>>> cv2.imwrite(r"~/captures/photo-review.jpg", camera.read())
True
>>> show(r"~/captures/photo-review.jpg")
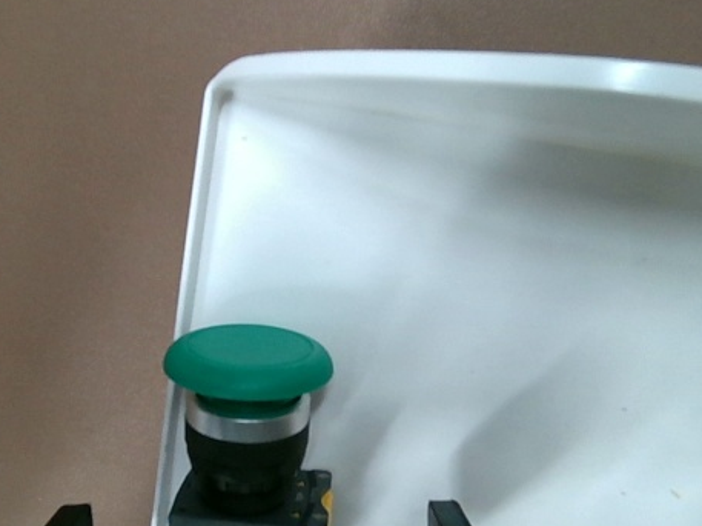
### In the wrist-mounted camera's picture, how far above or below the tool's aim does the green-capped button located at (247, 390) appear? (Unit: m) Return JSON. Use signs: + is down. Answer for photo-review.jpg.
{"down_m": -0.044}

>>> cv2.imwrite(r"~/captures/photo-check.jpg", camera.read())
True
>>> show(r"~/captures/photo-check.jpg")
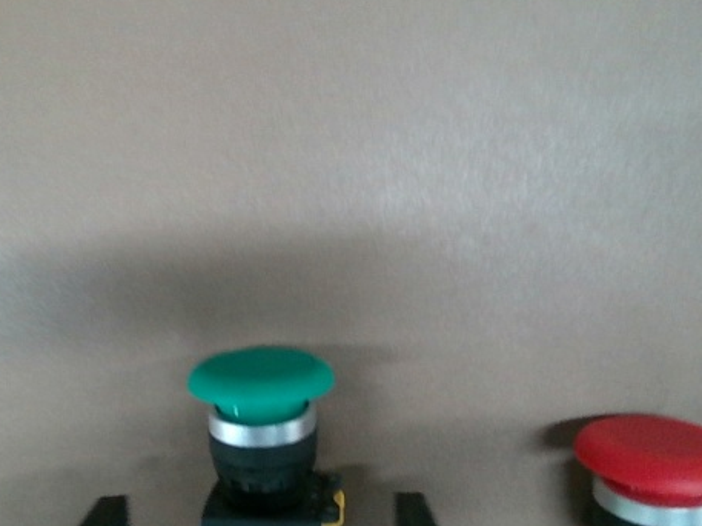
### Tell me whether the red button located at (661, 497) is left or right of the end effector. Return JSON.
{"value": "right"}

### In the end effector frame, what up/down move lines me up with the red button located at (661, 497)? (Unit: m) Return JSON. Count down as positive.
{"down_m": -0.014}

